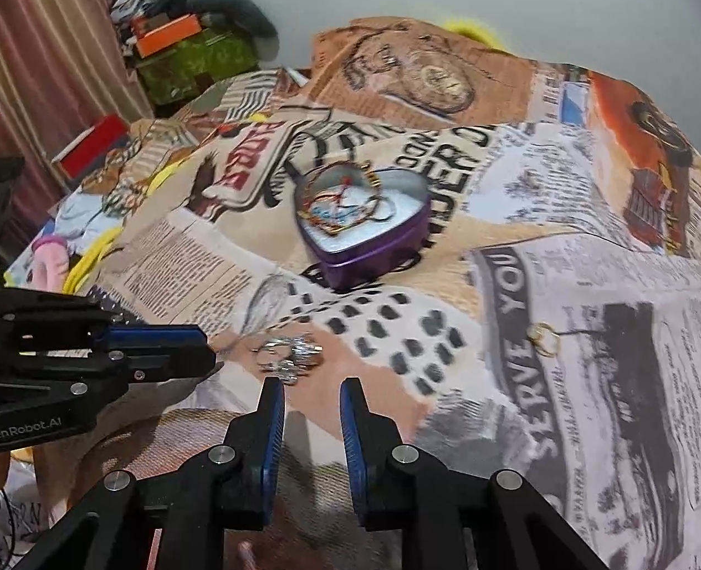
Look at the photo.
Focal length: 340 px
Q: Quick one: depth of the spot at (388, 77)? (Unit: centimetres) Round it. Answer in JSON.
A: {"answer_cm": 47}
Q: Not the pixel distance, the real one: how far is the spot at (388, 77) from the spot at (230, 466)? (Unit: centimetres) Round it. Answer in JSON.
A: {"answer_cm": 55}
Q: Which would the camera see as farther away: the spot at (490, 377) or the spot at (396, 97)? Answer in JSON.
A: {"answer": "spot at (396, 97)"}
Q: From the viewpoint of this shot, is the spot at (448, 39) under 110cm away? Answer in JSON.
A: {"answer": true}
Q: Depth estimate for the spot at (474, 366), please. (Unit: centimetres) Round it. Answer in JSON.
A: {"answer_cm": 15}
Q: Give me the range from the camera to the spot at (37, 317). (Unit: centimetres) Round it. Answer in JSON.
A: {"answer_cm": 12}
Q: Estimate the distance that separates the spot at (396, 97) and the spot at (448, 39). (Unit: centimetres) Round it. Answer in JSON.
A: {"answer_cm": 23}
